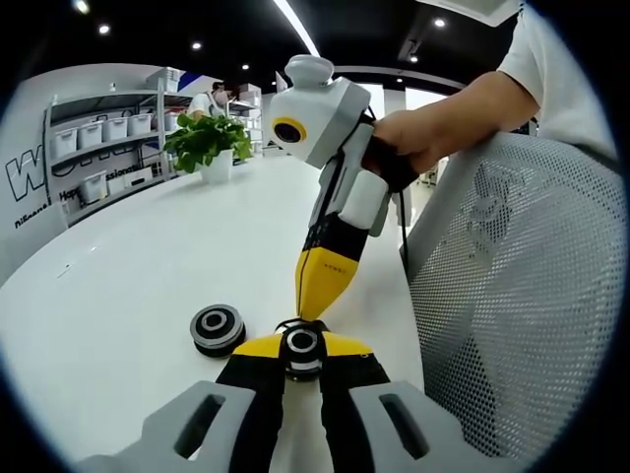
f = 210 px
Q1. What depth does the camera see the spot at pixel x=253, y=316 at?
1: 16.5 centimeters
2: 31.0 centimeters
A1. 1

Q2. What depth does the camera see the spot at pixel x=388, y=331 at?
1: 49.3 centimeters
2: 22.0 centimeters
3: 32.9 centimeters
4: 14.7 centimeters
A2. 4

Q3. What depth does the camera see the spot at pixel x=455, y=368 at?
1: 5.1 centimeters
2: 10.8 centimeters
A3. 2

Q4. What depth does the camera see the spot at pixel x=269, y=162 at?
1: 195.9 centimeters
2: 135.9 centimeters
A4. 2

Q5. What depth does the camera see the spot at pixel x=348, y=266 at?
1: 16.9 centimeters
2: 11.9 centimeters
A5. 2

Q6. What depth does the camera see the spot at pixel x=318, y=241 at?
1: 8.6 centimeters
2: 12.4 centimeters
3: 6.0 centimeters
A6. 2

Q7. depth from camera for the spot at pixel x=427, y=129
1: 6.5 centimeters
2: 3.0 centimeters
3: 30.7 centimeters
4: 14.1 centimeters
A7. 4

